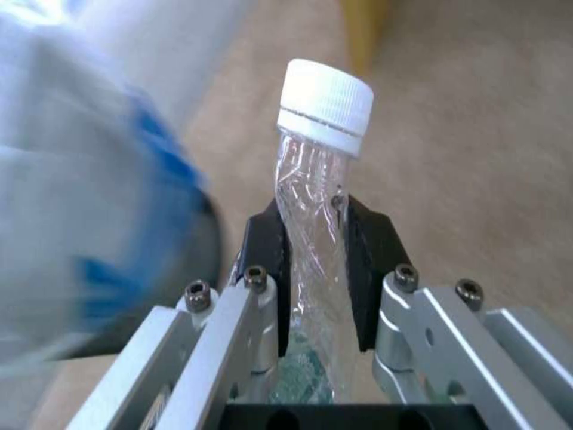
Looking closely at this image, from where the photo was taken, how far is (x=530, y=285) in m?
0.395

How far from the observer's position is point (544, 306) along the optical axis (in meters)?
0.379

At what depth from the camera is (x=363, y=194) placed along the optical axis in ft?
1.834

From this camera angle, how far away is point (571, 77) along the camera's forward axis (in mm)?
487

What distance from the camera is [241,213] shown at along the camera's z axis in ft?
2.207

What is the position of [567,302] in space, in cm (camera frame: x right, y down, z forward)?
(36.6, 8.4, 37.2)

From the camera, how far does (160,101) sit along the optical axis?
1064mm

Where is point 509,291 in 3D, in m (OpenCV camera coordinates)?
(0.314, 0.079, 0.402)

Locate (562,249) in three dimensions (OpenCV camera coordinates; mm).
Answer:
(384, 35, 397)

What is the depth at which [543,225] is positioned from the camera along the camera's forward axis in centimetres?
41.8

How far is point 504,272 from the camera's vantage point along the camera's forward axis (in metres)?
0.414

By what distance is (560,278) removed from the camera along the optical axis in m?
0.385
